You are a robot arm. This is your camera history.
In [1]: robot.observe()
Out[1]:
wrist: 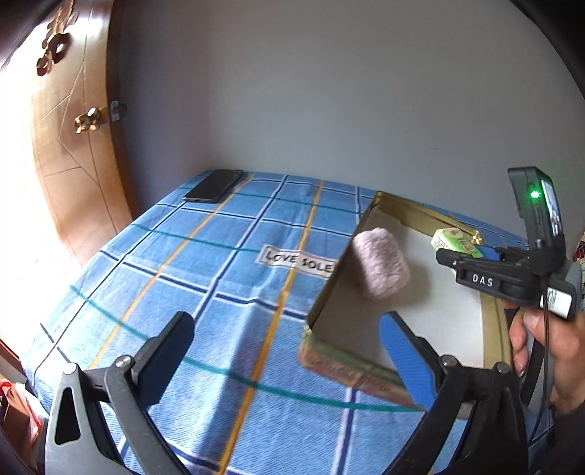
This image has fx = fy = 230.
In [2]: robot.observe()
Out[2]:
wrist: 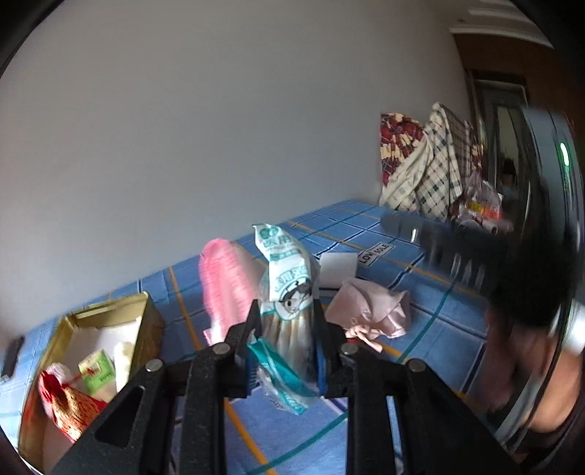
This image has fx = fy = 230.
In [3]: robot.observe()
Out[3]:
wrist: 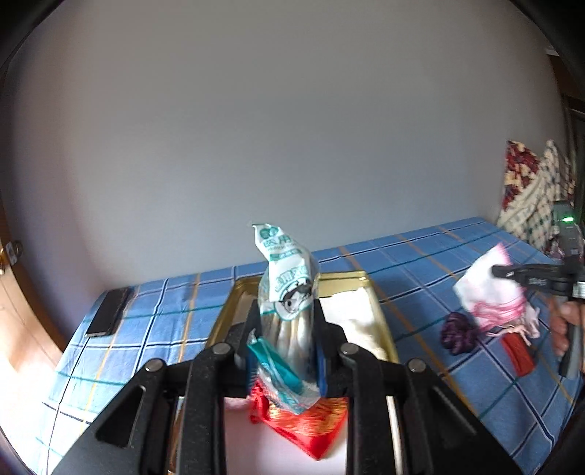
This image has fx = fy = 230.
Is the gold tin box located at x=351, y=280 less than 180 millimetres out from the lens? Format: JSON {"answer": false}
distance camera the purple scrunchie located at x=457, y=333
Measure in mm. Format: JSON {"answer_mm": 197}
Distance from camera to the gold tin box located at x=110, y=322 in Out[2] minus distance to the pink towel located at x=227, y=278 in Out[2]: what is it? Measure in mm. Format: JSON {"answer_mm": 132}
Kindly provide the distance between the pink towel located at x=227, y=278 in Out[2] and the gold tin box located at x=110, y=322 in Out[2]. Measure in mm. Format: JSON {"answer_mm": 294}
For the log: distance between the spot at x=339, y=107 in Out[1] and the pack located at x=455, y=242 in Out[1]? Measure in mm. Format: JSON {"answer_mm": 340}
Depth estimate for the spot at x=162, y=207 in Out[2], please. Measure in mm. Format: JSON {"answer_mm": 404}
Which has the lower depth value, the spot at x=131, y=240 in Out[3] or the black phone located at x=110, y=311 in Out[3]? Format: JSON {"answer": "black phone located at x=110, y=311 in Out[3]"}
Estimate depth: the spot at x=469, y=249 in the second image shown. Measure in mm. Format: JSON {"answer_mm": 82}
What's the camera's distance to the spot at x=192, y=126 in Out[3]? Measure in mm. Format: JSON {"answer_mm": 340}
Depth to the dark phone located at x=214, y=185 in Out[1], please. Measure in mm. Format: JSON {"answer_mm": 427}
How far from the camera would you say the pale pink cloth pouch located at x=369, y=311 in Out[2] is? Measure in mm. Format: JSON {"answer_mm": 223}
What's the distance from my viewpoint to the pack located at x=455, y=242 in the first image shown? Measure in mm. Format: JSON {"answer_mm": 195}
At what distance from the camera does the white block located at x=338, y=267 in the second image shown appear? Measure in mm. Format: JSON {"answer_mm": 307}
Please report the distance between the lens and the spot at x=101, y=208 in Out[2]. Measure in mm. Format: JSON {"answer_mm": 326}
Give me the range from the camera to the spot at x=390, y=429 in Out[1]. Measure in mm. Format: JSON {"answer_mm": 118}
